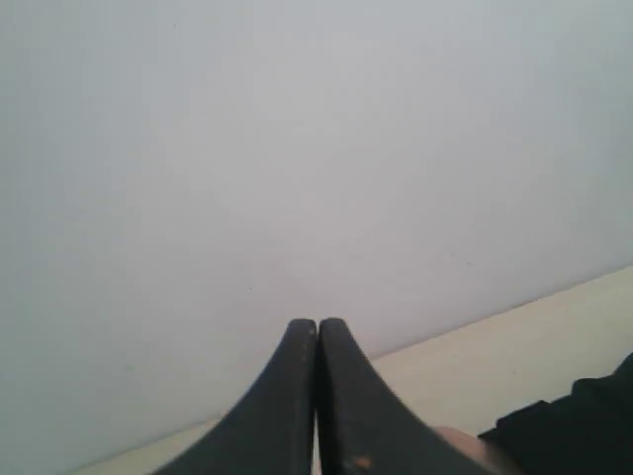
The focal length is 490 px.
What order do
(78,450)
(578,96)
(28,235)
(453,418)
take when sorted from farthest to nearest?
1. (78,450)
2. (28,235)
3. (578,96)
4. (453,418)

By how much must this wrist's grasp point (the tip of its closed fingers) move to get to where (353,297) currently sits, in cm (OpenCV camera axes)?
(5.4, 8.0, 58.3)

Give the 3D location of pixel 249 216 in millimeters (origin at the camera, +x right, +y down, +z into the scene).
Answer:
(-90, -3, 674)

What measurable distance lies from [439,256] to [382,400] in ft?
2.03

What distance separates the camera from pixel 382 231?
0.67 metres

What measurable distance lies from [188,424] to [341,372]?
0.77m

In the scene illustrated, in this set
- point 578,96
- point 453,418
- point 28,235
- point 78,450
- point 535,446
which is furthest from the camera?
point 78,450

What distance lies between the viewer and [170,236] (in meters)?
0.69

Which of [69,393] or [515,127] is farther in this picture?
[69,393]

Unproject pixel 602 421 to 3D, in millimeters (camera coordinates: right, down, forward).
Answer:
(186, 131, 317)

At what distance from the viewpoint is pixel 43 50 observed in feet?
2.06

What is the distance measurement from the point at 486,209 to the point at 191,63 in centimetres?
42.8

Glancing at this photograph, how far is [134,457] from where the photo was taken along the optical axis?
0.76 m

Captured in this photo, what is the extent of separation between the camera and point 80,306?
727 mm

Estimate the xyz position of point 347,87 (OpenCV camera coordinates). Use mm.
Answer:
(41, -165, 616)

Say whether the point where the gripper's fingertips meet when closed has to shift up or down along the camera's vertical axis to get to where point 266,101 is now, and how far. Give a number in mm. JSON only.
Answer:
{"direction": "up", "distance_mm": 184}

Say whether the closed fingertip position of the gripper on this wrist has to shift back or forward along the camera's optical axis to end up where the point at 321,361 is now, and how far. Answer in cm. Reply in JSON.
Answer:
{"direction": "back", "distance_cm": 2.4}

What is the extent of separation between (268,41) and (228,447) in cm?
59.8

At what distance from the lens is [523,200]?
25.51 inches

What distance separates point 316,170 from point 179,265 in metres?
0.24

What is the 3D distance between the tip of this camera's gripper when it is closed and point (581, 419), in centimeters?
28.4

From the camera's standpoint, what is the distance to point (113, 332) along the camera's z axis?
73.8 cm

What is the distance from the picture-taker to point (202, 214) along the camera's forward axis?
0.68m

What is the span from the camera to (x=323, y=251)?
68.6cm

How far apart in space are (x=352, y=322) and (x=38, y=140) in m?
0.50

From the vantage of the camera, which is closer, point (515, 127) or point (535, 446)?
point (535, 446)
